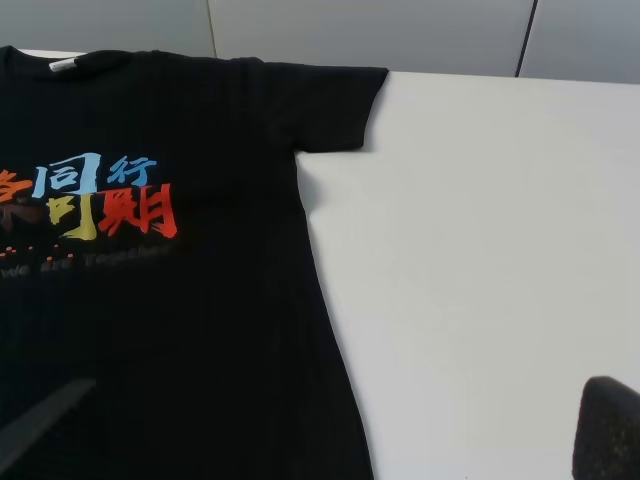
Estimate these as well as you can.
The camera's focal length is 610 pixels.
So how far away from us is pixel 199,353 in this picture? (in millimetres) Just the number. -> 420
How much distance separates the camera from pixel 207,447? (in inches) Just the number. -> 15
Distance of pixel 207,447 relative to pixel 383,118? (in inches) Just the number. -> 14
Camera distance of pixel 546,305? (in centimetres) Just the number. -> 45
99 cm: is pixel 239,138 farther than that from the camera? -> No
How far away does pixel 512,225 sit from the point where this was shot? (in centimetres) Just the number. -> 50
